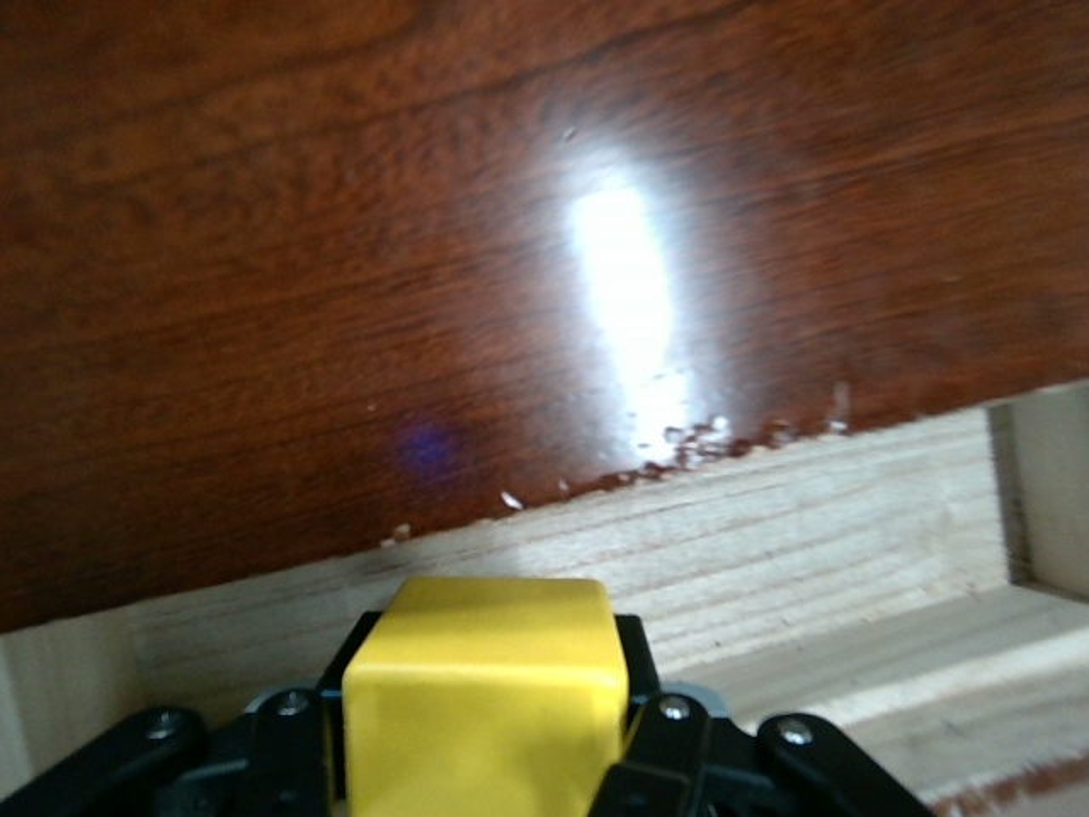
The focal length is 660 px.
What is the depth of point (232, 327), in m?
0.119
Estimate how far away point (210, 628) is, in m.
0.200
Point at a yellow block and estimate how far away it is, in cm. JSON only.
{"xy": [485, 685], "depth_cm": 11.0}
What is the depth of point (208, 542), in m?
0.119
